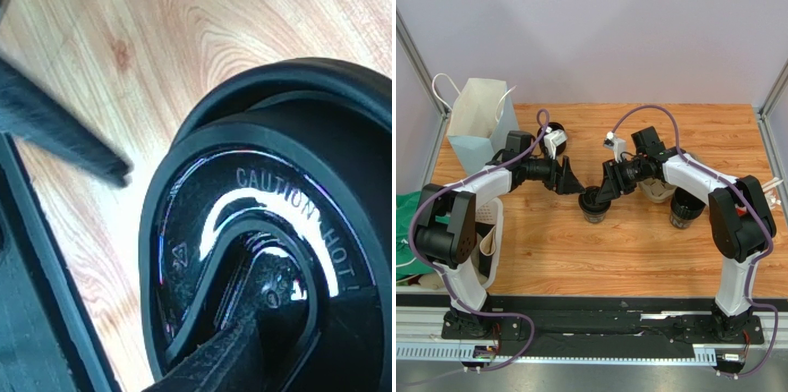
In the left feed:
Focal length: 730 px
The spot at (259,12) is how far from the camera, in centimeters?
29.4 centimeters.
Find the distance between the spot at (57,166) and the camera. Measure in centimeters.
42.9 centimeters.
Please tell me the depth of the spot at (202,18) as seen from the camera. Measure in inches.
12.7 inches.
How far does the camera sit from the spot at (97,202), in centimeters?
39.8 centimeters.
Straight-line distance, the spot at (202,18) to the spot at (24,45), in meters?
0.157 meters.
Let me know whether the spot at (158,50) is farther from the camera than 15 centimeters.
Yep.
